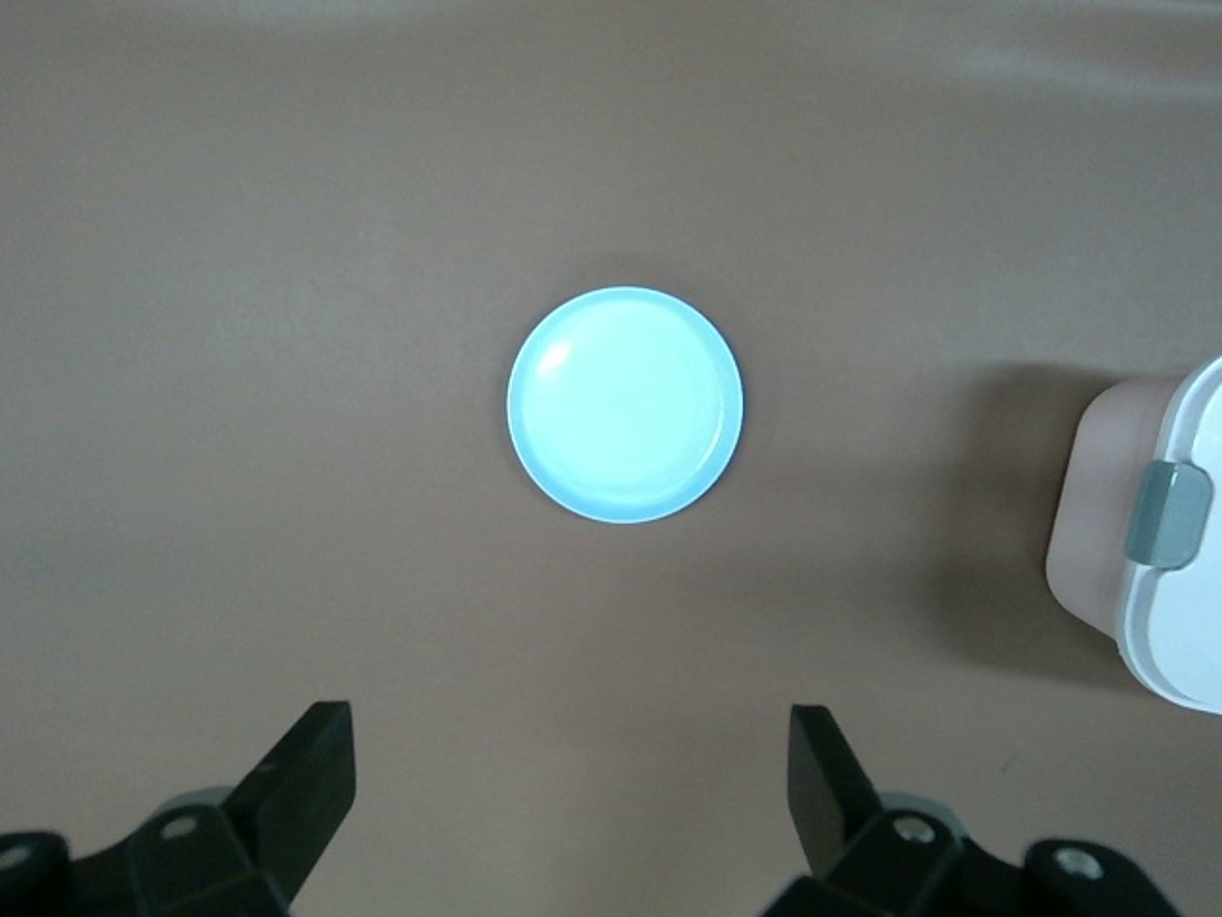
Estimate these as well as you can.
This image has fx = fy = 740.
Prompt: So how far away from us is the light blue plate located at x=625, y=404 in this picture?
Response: 59.7 centimetres

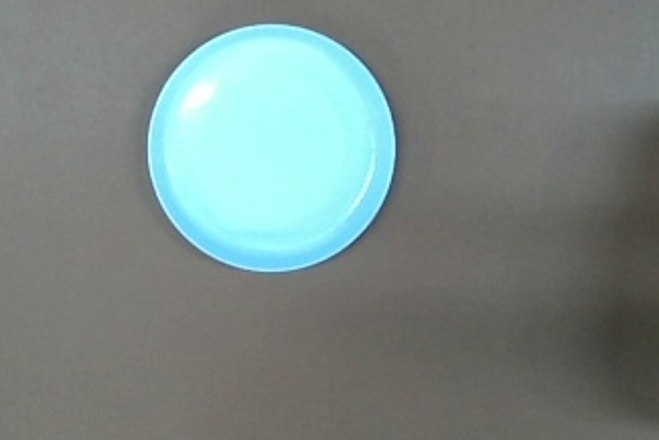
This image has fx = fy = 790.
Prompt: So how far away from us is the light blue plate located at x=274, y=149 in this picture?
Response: 60.4 centimetres

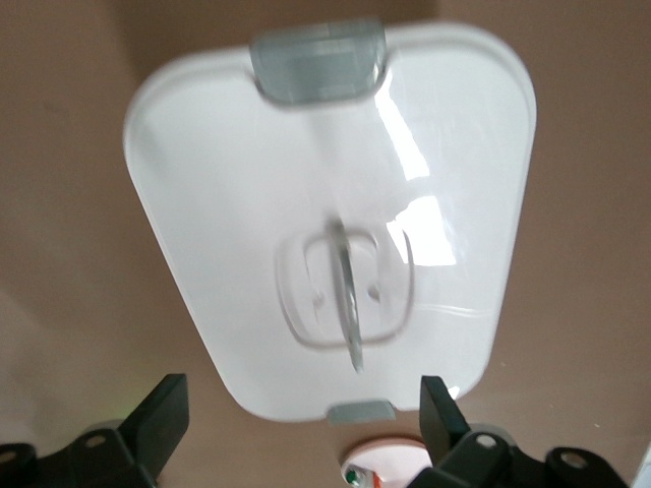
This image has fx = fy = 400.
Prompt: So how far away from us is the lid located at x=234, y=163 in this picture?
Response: 22.1 centimetres

